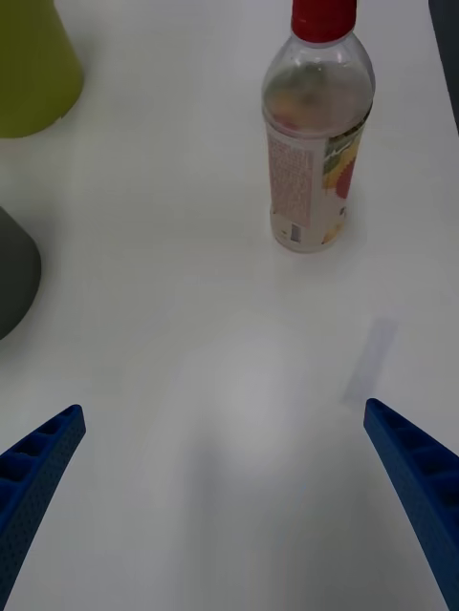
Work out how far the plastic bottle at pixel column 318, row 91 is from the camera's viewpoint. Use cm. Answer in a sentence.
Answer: It's 20.4 centimeters away.
